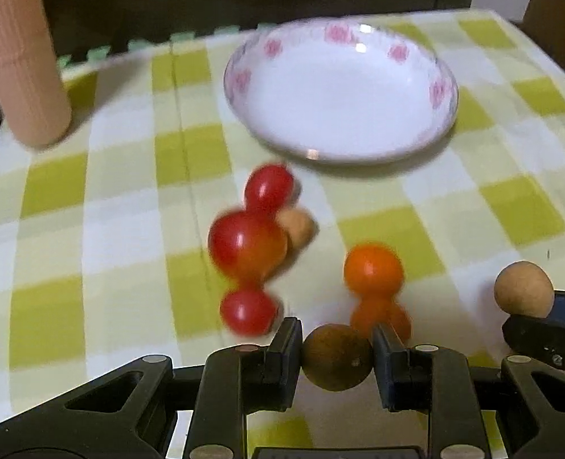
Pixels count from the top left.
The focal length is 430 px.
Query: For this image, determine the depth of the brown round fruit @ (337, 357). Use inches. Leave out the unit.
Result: 5.4
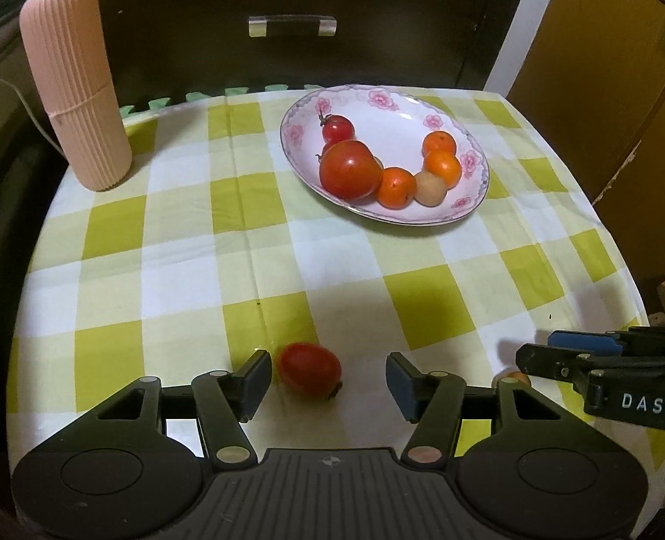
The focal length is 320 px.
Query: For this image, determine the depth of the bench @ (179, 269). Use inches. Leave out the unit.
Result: 8.1
